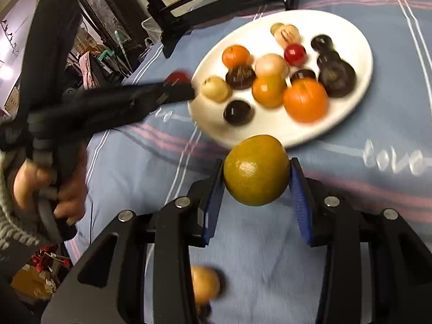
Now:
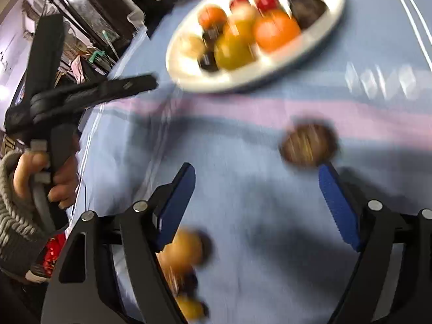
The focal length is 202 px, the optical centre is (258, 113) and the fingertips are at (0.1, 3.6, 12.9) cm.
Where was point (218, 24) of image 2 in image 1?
[243, 67]
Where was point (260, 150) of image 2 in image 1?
[279, 207]
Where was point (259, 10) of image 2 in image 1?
[286, 61]
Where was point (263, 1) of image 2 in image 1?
[290, 52]
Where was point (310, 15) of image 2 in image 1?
[338, 80]
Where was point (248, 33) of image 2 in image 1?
[275, 88]
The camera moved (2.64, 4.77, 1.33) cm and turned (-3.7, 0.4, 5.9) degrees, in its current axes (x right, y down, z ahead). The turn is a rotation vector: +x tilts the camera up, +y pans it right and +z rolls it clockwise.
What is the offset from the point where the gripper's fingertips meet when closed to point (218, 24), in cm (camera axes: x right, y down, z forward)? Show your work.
In image 1: (243, 67)
Lens distortion: too large to triangulate
Depth by eye ≈ 25.6 cm
Right of the camera ≈ -5.5 cm
Down from the camera ≈ -12.2 cm
From the fingertips = (right, down, depth) - fingertips = (-5.5, -12.2, 25.6) - (0.1, 3.6, 12.9) = (-5.6, -15.8, 12.7) cm
Between the fingers? no
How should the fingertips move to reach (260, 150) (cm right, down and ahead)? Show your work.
In image 1: (279, 207)
Lens distortion: too large to triangulate
Depth by eye ≈ 17.1 cm
Right of the camera = (x - centre x) × depth / focal length = (260 - 258) × 17.1 / 202 = 0.2 cm
Down from the camera = (y - centre y) × depth / focal length = (150 - 113) × 17.1 / 202 = 3.1 cm
From the fingertips = (right, down, depth) - fingertips = (0.2, 3.1, 17.1) - (0.1, 3.6, 12.9) = (0.1, -0.5, 4.2) cm
Between the fingers? no
